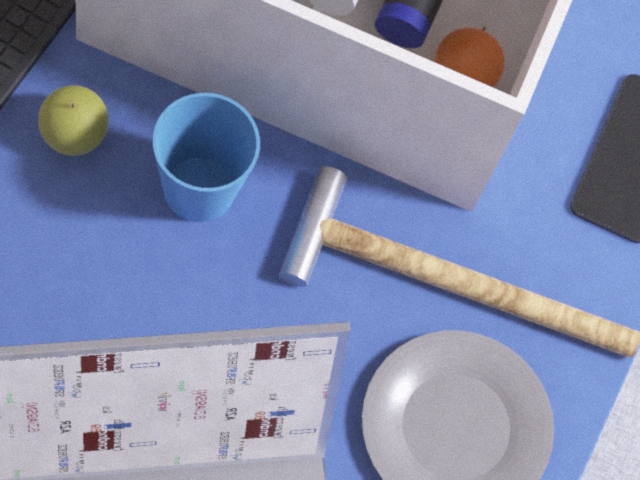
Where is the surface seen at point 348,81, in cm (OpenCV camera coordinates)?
(2.4, -13.5, 159.7)

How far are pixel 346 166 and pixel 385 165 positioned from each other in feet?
0.13

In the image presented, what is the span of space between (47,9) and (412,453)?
527 millimetres

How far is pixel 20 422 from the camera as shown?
1490 millimetres

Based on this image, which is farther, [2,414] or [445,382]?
[445,382]

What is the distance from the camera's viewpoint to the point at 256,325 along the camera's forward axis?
1.67 metres

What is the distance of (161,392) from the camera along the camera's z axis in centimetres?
147.9

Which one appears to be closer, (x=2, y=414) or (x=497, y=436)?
(x=2, y=414)

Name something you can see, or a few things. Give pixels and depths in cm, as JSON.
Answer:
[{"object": "hammer", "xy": [434, 271], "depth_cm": 167.6}]

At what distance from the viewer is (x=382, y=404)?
5.384 ft

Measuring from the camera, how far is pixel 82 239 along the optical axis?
1.67 metres

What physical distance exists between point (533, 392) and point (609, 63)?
0.35 m

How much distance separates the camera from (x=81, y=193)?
168.9cm

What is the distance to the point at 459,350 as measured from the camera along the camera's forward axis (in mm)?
1667

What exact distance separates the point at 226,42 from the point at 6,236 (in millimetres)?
262

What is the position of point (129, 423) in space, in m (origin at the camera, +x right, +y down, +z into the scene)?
(-0.154, 0.148, 1.516)

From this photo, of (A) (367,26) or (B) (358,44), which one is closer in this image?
(B) (358,44)

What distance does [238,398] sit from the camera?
1.50 m
